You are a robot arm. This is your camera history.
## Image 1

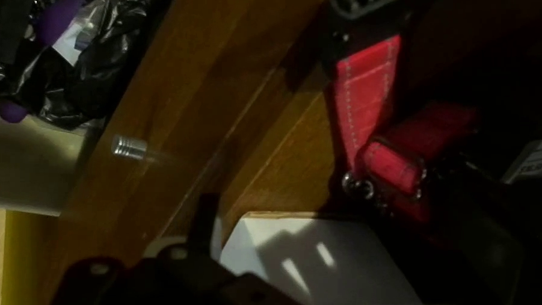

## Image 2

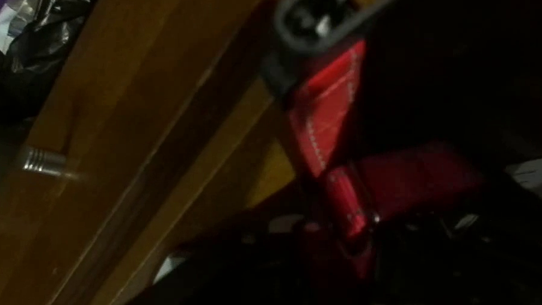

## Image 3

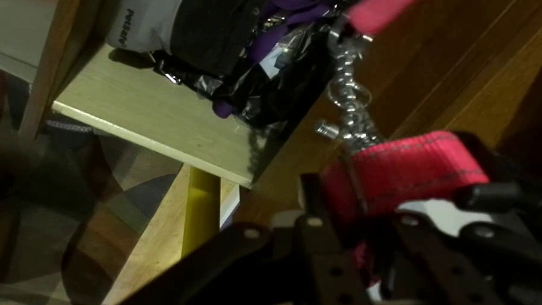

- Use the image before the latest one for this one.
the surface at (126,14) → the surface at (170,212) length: 9.4 cm
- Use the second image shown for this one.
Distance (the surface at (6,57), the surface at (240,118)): 28.7 cm
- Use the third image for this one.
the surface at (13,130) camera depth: 148.0 cm
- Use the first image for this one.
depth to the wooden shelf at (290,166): 19.7 cm
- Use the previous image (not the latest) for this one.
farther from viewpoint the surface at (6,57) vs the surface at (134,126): the surface at (6,57)
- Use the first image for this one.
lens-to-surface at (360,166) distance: 19.7 cm
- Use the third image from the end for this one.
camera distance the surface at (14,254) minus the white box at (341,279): 37.2 cm
